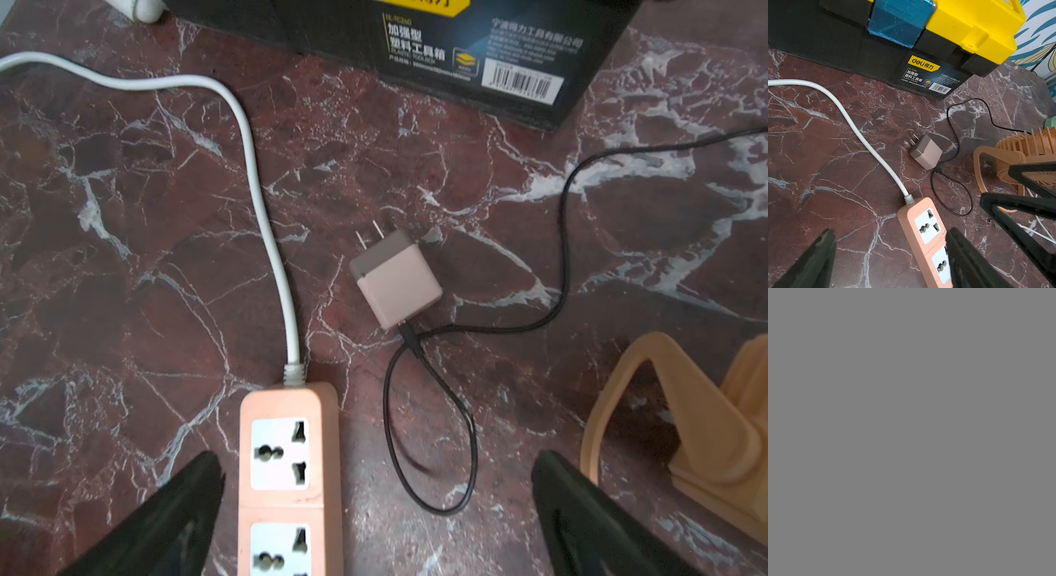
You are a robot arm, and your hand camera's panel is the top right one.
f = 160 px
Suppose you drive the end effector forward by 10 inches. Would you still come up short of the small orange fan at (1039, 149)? no
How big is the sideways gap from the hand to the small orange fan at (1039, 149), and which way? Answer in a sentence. The arm's lateral step to align the jaws with the small orange fan at (1039, 149) is 239 millimetres to the right.
